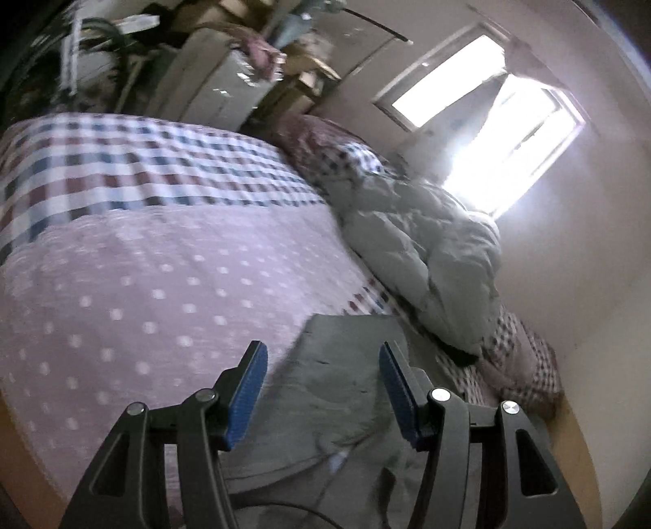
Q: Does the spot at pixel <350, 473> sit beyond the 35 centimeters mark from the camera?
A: Nope.
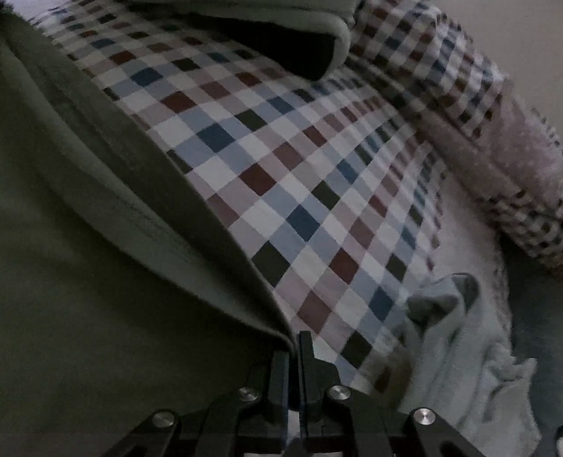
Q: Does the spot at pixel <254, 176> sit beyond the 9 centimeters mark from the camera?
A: Yep.
